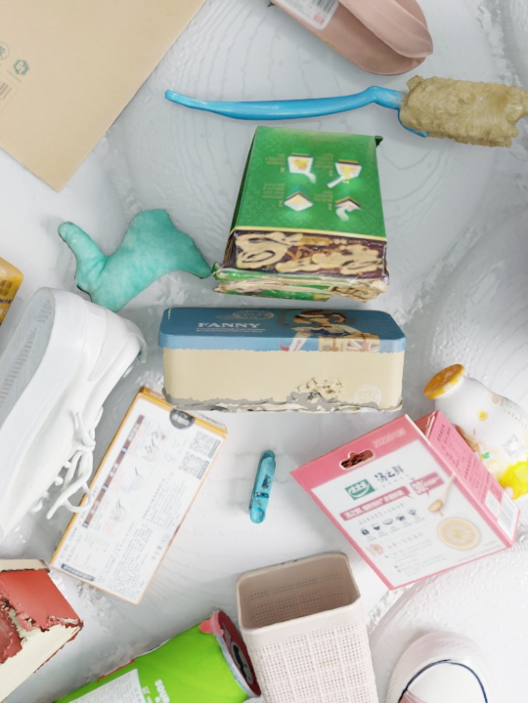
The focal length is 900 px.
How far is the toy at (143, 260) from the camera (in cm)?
64.4
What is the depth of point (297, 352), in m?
0.605
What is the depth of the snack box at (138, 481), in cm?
67.6
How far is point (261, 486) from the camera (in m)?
0.679
